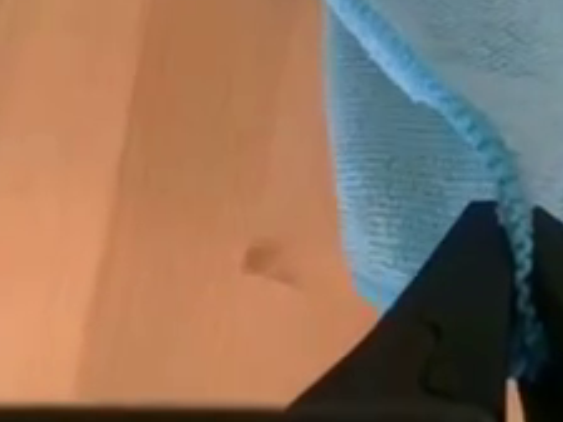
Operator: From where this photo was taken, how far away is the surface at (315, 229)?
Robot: Estimated at 23.2 cm.
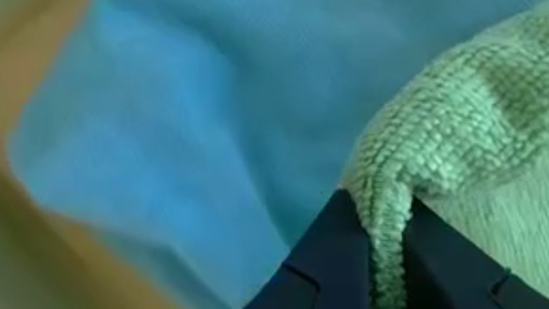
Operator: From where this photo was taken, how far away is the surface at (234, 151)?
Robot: Estimated at 20.6 cm.
